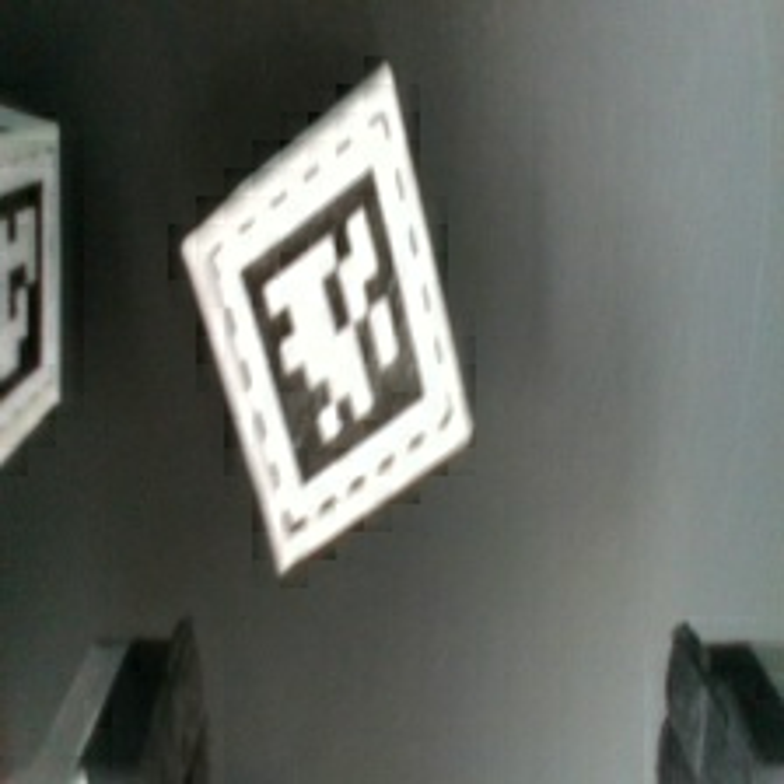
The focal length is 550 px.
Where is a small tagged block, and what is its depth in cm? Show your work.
Pixel: (316, 288)
Endpoints: (217, 354), (438, 288)
Span in the image = sqrt((438 - 217)^2 + (354 - 288)^2) = 231 px
Real span ≈ 3.2 cm
Distance = focal length * real span / span in the image = 550 * 3.2 / 231 = 7.6 cm
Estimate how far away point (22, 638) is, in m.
0.119
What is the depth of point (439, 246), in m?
0.107
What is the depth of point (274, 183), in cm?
7.5
